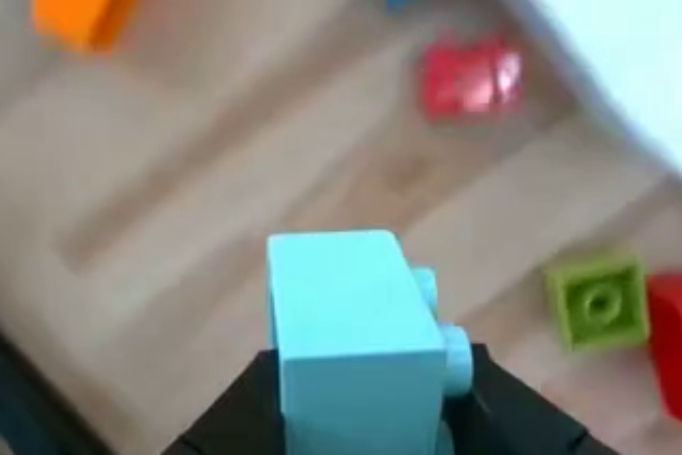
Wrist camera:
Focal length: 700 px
To reach the green block located at (x=599, y=303) from the image centre, should the gripper move away from or towards the image's left edge? -> away from
Suppose the pale teal block located at (x=352, y=391) is dragged straight away from the green block located at (x=599, y=303). Which way does it move in the camera's view, right or left? -> left
